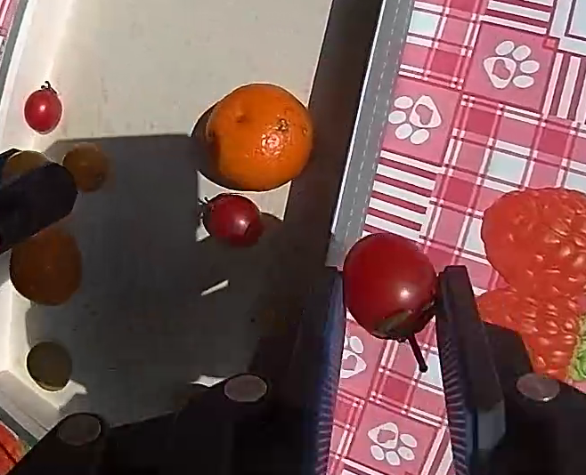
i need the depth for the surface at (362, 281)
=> 0.118 m.
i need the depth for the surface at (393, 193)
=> 0.200 m.
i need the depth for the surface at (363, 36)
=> 0.201 m.
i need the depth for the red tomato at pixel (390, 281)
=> 0.116 m.
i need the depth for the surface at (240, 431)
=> 0.076 m.
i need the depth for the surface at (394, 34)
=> 0.181 m.
